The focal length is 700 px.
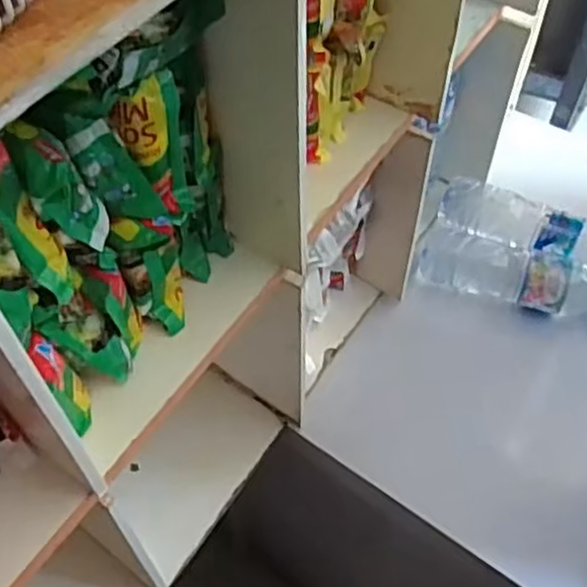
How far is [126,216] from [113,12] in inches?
6.57

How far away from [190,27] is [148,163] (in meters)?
0.08

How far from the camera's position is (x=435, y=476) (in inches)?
28.22

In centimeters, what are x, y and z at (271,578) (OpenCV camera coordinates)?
(-4.2, 54.1, 135.1)

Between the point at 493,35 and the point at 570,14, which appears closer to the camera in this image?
the point at 493,35

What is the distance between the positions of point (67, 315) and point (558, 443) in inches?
21.43

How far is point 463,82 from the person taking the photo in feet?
2.56

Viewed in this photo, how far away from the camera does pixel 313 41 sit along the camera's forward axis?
1.586 ft

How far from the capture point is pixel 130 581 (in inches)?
24.51

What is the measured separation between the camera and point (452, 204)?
85.7 centimetres

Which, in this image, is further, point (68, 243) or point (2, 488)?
point (2, 488)

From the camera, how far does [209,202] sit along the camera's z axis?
48.1 centimetres

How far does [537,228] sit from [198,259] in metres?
0.48

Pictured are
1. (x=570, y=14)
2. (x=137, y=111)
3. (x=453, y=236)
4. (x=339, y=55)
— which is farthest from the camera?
(x=570, y=14)

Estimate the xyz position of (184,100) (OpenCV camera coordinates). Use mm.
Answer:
(-64, -113, 402)

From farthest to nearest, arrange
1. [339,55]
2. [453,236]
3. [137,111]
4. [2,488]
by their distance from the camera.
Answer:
[453,236], [339,55], [2,488], [137,111]

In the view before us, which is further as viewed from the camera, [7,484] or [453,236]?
[453,236]

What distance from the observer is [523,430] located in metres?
0.73

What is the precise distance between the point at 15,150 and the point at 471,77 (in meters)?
0.57

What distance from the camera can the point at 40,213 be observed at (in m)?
0.35

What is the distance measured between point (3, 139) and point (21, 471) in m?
0.21

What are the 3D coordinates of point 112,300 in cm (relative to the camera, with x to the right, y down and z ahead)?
(-10.8, 0.4, 41.4)

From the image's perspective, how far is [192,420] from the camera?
73.5cm
